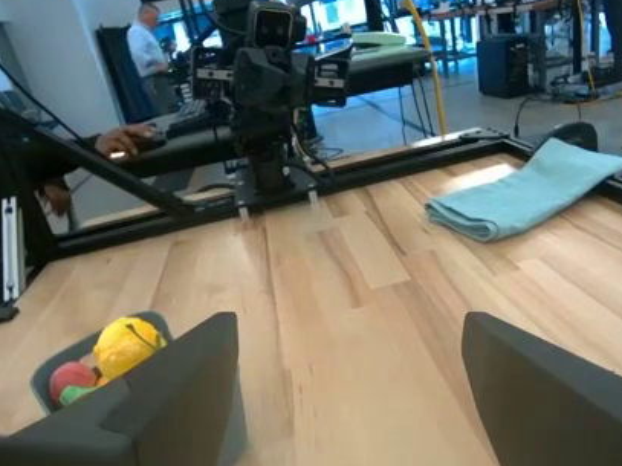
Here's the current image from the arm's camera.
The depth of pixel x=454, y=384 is thirty-four centimetres.
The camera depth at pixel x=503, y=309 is forty-one centimetres.
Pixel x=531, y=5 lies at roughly four hundred forty-six centimetres from the camera.
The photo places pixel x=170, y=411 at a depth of seven centimetres.
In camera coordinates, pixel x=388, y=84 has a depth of one hundred seven centimetres.
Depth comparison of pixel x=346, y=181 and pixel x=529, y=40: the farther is pixel x=529, y=40.
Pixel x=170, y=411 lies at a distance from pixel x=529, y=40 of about five hundred forty-seven centimetres.
